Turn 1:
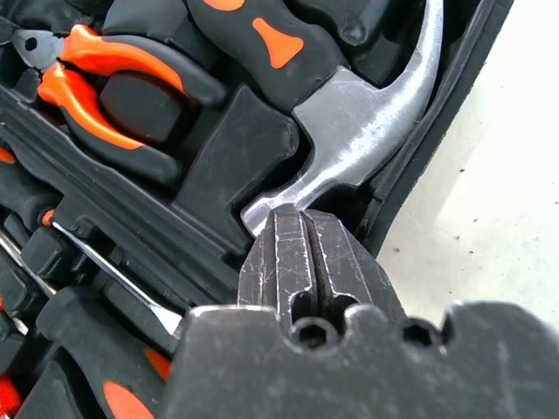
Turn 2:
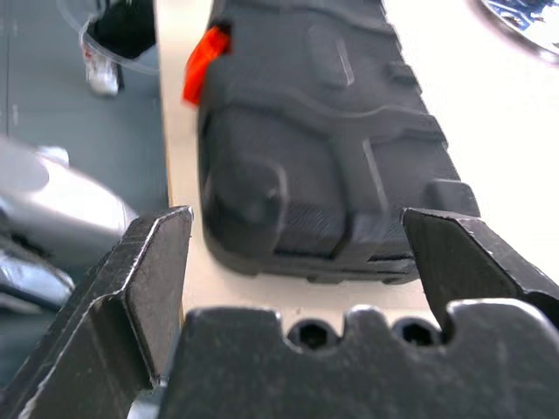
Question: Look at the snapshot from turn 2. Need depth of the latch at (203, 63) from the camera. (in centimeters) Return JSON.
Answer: {"estimate_cm": 21}

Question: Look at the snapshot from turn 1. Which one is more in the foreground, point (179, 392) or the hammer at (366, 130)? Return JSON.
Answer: {"estimate": "point (179, 392)"}

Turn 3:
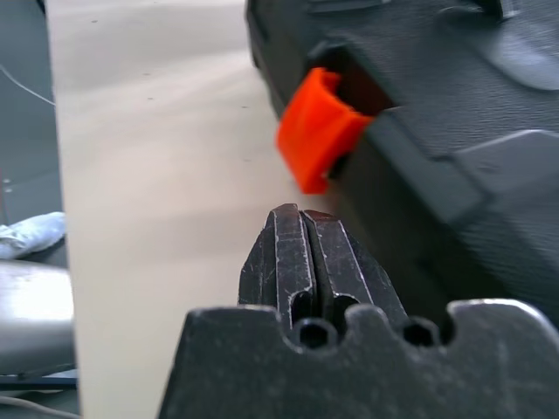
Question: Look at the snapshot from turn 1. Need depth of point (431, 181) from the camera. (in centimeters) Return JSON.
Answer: {"estimate_cm": 11}

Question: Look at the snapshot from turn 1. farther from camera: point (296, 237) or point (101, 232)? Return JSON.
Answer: {"estimate": "point (101, 232)"}

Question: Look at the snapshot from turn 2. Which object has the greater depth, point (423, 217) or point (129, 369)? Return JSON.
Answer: {"estimate": "point (423, 217)"}

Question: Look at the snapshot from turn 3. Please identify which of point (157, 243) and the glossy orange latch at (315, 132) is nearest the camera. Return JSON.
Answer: {"estimate": "glossy orange latch at (315, 132)"}

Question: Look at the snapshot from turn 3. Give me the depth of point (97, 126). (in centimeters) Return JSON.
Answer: {"estimate_cm": 18}

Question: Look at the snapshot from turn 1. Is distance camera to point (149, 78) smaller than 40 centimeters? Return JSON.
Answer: {"estimate": true}

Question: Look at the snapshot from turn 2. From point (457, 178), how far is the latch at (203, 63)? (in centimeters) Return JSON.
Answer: {"estimate_cm": 17}

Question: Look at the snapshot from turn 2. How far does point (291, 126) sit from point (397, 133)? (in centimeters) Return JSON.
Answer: {"estimate_cm": 7}

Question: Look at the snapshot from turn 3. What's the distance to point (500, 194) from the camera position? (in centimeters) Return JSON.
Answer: {"estimate_cm": 9}

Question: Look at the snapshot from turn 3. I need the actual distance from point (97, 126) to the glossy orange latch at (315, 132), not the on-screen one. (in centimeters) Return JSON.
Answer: {"estimate_cm": 13}

